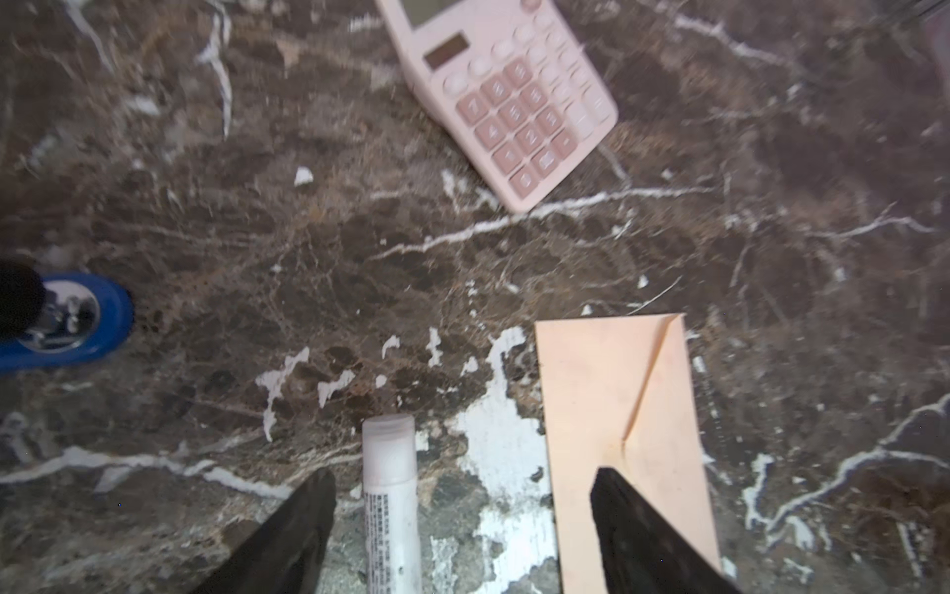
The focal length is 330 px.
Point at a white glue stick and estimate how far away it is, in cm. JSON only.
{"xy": [391, 502], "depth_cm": 15.1}
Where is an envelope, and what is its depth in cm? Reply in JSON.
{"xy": [615, 364], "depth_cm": 21.6}
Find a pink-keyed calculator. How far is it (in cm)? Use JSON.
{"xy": [502, 77], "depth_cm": 20.8}
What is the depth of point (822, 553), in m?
0.237
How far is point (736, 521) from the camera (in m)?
0.223
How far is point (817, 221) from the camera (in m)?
0.301
